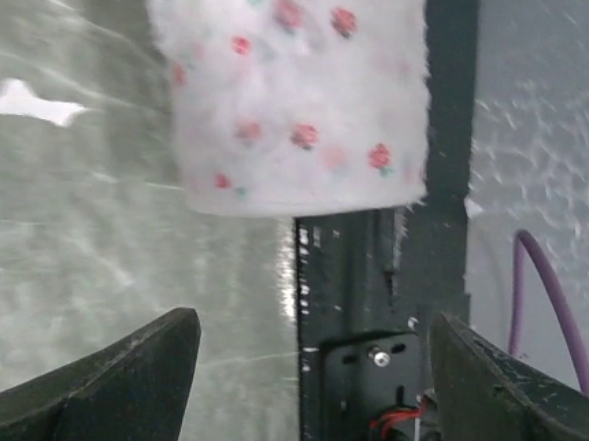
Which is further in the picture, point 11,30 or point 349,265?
point 349,265

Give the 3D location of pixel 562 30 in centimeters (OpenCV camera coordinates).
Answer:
(17.7, -12.5, 35.0)

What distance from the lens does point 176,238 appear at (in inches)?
11.25

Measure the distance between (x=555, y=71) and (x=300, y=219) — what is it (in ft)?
0.67

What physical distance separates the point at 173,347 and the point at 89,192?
0.516ft

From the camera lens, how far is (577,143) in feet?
1.23

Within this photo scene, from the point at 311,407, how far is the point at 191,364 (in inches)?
8.11

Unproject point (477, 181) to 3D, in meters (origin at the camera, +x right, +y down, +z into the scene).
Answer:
(0.120, -0.026, 0.346)

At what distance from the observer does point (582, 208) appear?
38.8 centimetres

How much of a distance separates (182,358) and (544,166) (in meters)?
0.31

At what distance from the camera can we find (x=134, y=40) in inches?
10.32

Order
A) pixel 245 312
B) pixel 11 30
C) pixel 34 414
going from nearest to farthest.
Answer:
pixel 34 414, pixel 11 30, pixel 245 312

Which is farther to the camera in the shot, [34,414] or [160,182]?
[160,182]

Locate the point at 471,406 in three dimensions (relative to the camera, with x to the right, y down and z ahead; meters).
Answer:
(0.036, 0.037, 0.103)

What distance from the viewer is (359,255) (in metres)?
0.33

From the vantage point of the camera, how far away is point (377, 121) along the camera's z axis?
0.643 ft

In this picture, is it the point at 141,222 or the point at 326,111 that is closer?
the point at 326,111

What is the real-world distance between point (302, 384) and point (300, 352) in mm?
22

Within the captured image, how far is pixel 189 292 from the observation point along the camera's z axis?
0.29 meters

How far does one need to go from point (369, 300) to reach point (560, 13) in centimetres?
22.6

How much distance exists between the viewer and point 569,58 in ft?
1.17

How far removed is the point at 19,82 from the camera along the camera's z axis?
0.815 ft

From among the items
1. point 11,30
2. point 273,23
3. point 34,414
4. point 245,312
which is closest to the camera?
point 34,414
